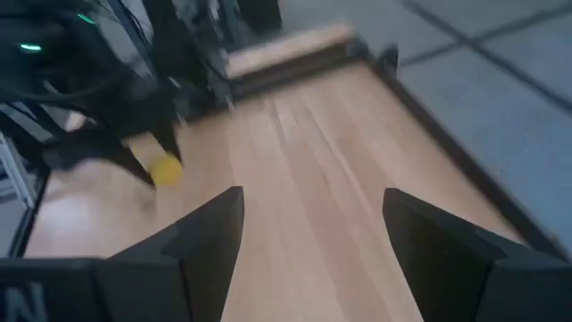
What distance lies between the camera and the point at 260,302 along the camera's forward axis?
1.232ft

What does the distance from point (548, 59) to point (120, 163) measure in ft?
7.563

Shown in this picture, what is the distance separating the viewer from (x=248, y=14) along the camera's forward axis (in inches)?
95.41

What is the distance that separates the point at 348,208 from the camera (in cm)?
43.5

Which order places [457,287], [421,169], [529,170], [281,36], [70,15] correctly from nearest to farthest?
[457,287]
[70,15]
[421,169]
[529,170]
[281,36]

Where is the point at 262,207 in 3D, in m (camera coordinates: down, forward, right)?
(0.074, 0.464, -0.037)

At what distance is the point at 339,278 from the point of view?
1.234 ft

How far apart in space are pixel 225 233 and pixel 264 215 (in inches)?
14.31

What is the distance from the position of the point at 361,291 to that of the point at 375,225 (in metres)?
0.092

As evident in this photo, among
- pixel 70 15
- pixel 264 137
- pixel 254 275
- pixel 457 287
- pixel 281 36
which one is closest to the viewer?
pixel 457 287

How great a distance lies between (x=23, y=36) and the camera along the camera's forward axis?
24.9 cm

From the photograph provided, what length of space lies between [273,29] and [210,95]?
2149 millimetres

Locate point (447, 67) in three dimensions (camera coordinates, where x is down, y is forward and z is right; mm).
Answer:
(-592, 1840, 1026)

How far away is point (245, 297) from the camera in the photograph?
15.08 inches

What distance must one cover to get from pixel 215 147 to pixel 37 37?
334 mm

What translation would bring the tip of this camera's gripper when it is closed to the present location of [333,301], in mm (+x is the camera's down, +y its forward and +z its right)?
(156, 251, 49)

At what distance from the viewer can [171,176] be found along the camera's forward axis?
0.400 metres

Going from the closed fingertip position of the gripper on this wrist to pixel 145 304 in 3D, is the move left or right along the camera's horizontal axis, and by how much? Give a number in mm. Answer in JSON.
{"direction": "left", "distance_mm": 36}

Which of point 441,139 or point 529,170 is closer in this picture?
point 441,139

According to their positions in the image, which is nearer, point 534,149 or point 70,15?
point 70,15

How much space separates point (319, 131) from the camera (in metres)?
0.546

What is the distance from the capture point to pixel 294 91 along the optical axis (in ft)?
2.080

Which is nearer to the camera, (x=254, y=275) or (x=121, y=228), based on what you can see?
(x=254, y=275)

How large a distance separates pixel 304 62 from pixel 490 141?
4.101 feet

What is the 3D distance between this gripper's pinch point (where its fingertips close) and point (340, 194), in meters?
0.353

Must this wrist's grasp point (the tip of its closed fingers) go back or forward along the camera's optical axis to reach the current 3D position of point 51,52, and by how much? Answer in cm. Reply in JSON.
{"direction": "forward", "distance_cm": 15.9}

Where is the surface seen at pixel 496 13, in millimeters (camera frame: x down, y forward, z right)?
(-1063, 2094, 1526)
